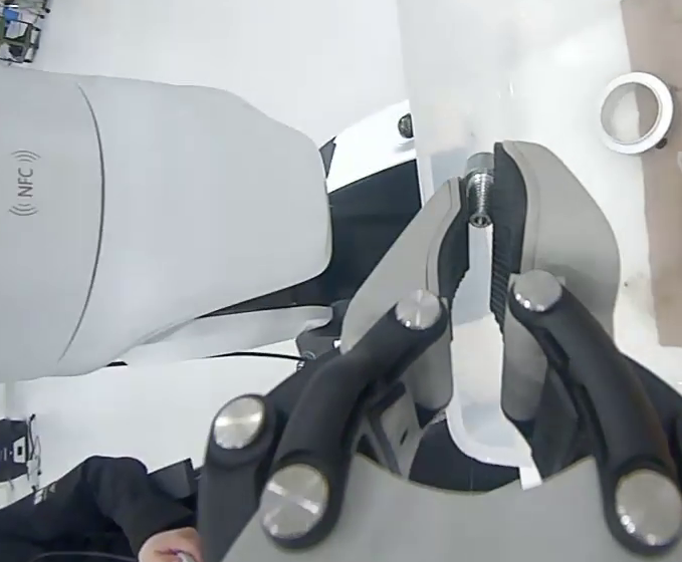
[INFO] the small threaded metal bolt seen at (477, 180) camera depth: 12 centimetres
[INFO] the point at (54, 21) camera distance: 405 centimetres
[INFO] nearer the camera, the point at (137, 105) or the point at (535, 281): the point at (535, 281)
